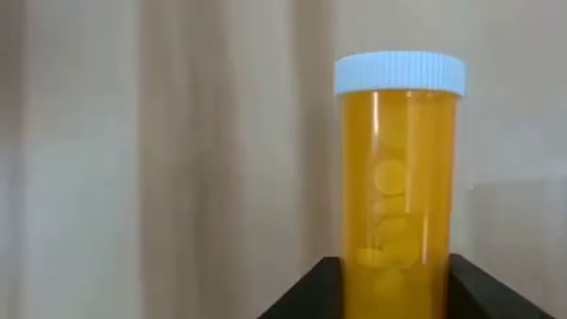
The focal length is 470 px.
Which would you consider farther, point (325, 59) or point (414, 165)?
point (325, 59)

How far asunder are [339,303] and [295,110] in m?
0.055

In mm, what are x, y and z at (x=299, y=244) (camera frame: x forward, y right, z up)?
(120, 4, -22)

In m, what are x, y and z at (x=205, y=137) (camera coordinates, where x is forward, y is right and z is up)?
(0.129, -0.020, 0.006)

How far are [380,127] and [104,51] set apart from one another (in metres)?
0.087

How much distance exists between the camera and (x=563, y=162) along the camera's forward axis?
112 mm

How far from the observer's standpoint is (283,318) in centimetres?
7.1

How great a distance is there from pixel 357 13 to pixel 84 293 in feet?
0.343

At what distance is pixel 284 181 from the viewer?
0.123 m

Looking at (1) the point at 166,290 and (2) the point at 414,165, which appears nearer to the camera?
(2) the point at 414,165

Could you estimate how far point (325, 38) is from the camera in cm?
12.7

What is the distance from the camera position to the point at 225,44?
0.132m

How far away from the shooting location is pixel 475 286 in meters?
0.081

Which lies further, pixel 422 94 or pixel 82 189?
pixel 82 189

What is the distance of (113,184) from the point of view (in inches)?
5.17

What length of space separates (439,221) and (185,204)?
0.069 m

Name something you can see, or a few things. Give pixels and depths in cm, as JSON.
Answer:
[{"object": "orange medicine bottle", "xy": [400, 224], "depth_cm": 8.6}]

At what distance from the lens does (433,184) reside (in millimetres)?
87
